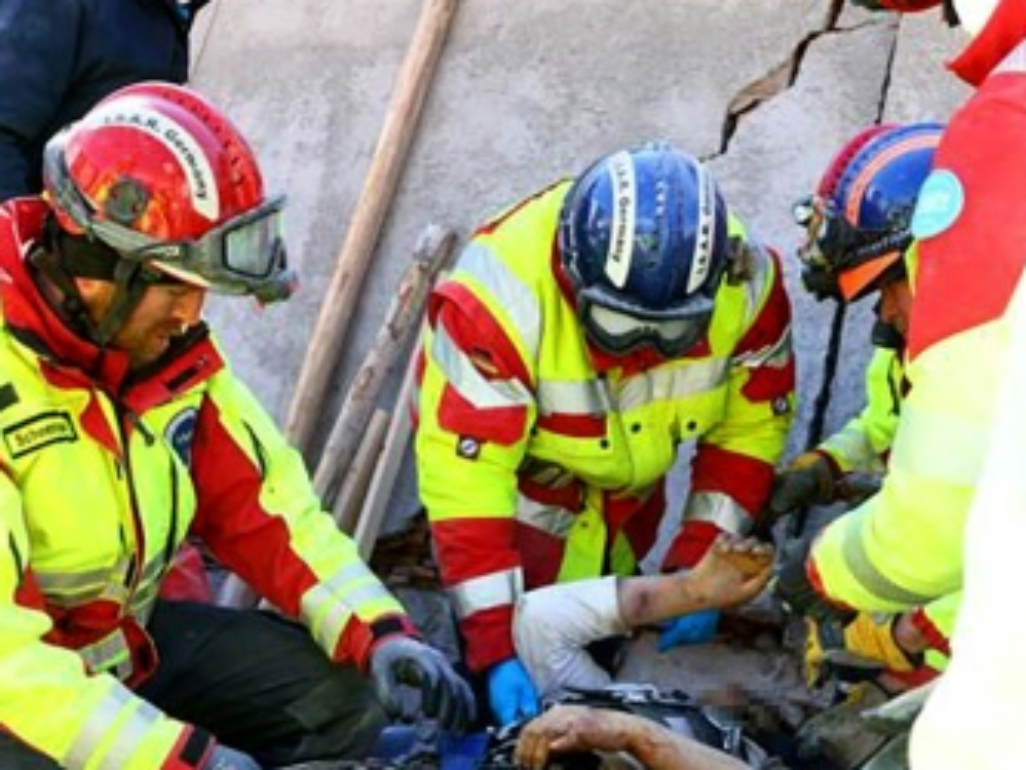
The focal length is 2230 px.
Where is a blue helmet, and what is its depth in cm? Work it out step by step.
Position in the image: (645, 251)
Edge pixels: (642, 149), (645, 343)
Apparent size = √((645 − 642)² + (343 − 149)²) = 194 px
Actual size ≈ 25.8 cm
Depth = focal length × actual size ÷ apparent size = 2230 × 25.8 ÷ 194 = 296.6 cm
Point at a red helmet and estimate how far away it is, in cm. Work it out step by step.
Position in the image: (171, 192)
Edge pixels: (69, 127), (294, 278)
Apparent size = √((294 − 69)² + (278 − 127)²) = 271 px
Actual size ≈ 31.4 cm
Depth = focal length × actual size ÷ apparent size = 2230 × 31.4 ÷ 271 = 258.4 cm
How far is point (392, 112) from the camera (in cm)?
374.3
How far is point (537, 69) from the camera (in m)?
3.62
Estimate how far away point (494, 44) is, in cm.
368.3
